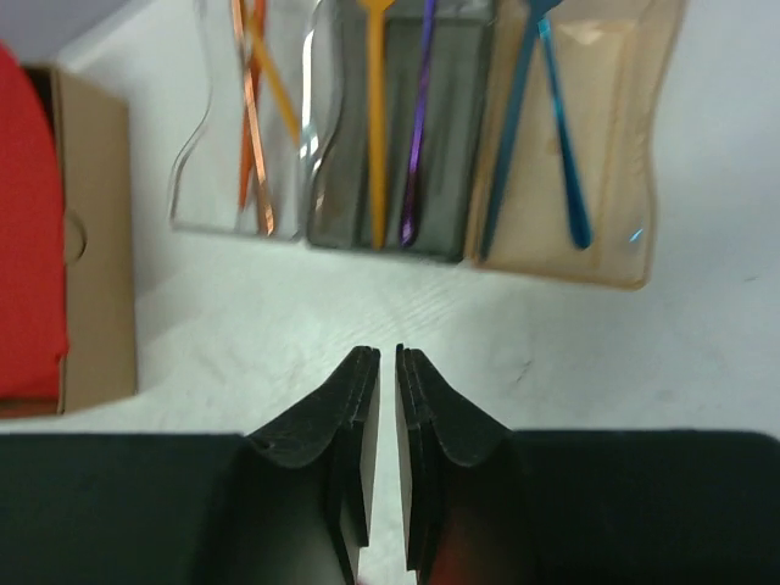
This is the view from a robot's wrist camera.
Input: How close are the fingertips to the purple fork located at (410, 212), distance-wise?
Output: 6 inches.
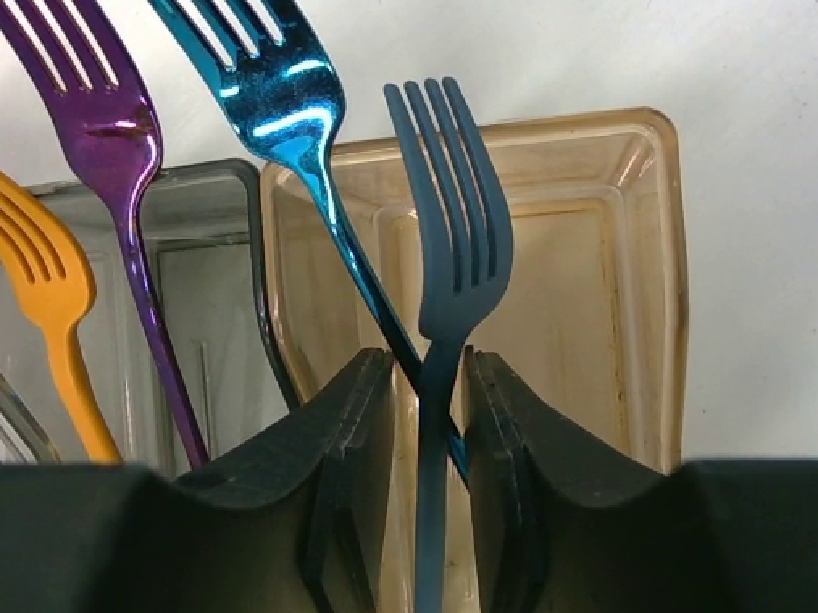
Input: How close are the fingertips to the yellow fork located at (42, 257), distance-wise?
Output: 4 inches.
